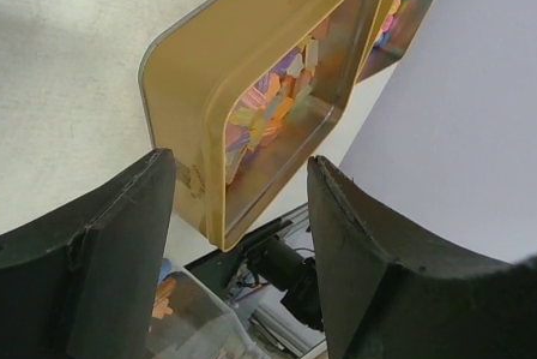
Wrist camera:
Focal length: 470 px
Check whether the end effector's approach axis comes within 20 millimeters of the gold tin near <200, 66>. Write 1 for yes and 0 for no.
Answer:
0
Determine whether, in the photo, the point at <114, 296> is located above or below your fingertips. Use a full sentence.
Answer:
In the photo, the point at <114, 296> is below the fingertips.
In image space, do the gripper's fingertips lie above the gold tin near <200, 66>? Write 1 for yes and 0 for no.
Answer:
0.
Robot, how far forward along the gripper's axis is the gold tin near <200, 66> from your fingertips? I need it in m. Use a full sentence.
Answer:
Moving straight along its axis, the tool tip reaches the level of the gold tin near <200, 66> after 0.085 meters.
